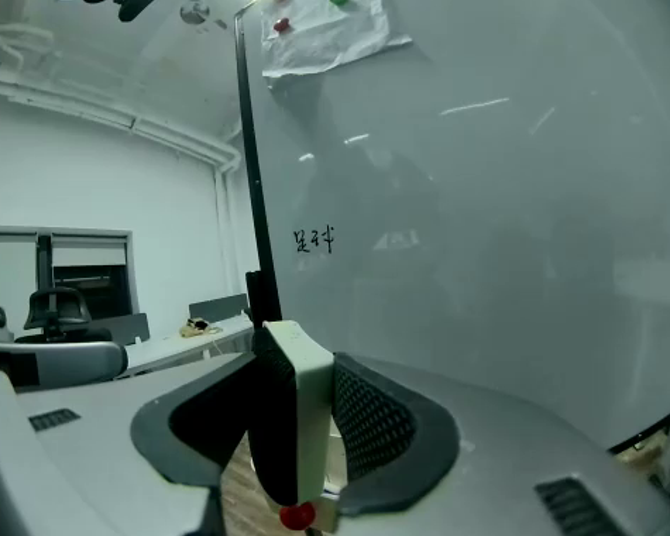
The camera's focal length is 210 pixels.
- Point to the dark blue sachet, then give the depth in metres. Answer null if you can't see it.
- null
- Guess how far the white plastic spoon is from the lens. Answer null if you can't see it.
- null
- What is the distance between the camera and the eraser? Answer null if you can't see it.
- about 0.09 m
